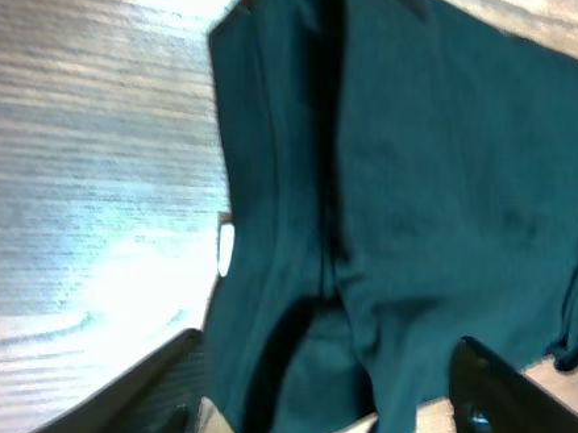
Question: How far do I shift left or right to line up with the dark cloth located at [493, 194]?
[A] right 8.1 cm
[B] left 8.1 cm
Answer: [A] right 8.1 cm

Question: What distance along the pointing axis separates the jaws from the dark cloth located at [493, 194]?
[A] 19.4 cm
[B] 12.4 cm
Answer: [B] 12.4 cm

